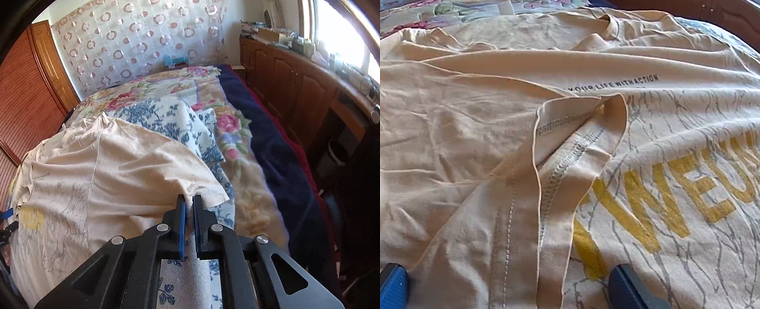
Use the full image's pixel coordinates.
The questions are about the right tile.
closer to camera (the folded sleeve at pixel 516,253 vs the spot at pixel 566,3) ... the folded sleeve at pixel 516,253
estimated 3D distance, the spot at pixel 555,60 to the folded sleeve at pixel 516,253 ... 15 cm
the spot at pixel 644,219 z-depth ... 13 cm
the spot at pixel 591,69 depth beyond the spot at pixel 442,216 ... 10 cm
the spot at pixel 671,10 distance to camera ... 145 cm
